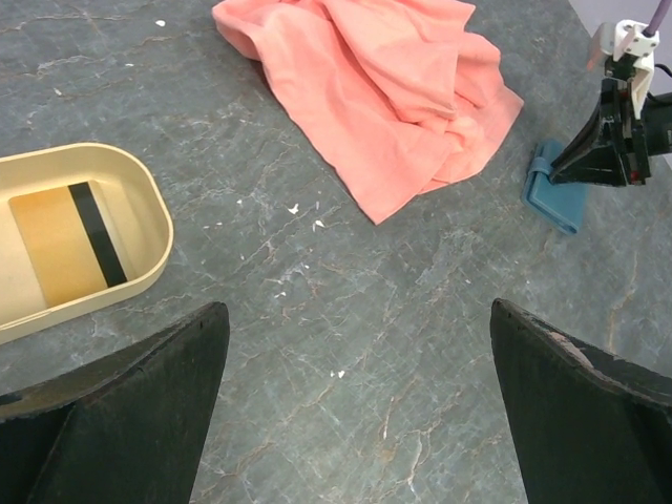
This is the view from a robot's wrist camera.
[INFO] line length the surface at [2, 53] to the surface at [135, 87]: 89 mm
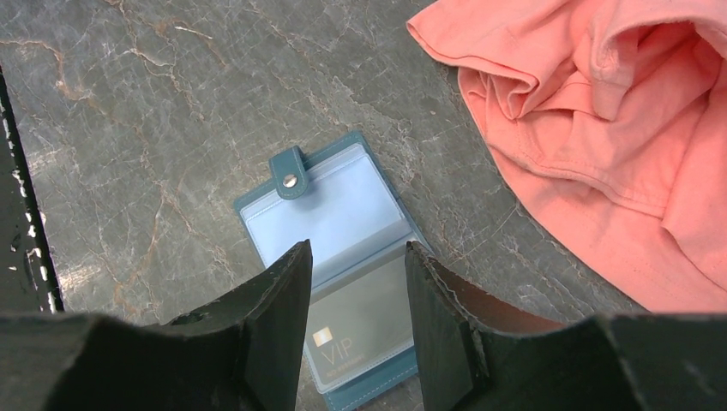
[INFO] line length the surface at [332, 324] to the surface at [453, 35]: 216 mm
